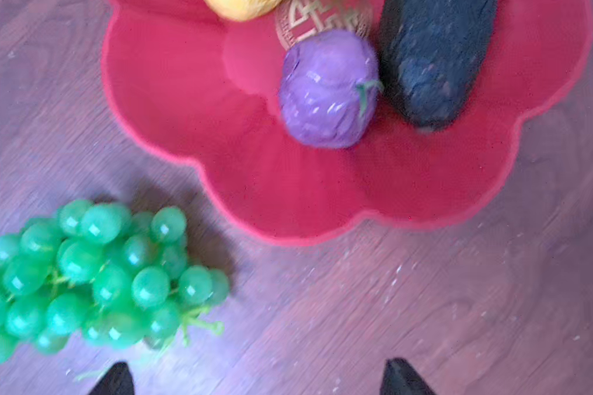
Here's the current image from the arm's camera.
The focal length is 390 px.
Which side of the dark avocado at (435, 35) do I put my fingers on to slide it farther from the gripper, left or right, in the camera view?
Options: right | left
left
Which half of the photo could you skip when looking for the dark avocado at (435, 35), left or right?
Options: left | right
left
